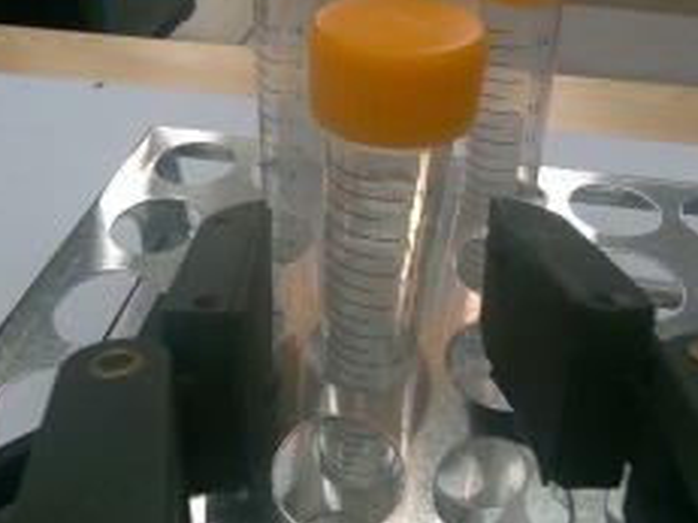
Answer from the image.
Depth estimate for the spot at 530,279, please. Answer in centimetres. Approx. 8.5 centimetres
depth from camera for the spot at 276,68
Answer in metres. Approx. 0.126 metres
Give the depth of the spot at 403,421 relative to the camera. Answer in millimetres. Approx. 100 millimetres
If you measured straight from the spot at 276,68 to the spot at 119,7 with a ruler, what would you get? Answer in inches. Approx. 63.6 inches
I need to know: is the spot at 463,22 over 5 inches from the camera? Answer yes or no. No
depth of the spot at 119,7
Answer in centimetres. Approx. 154.1 centimetres
